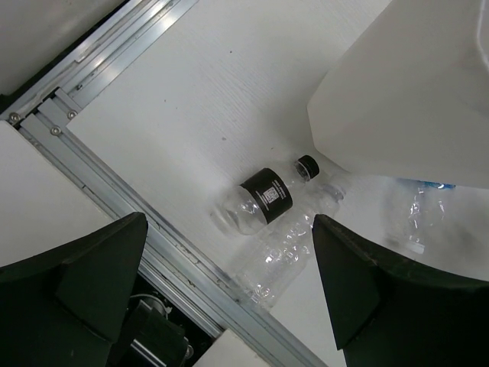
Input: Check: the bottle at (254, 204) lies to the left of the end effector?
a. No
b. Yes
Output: a
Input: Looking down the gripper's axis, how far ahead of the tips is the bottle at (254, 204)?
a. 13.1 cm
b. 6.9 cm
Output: a
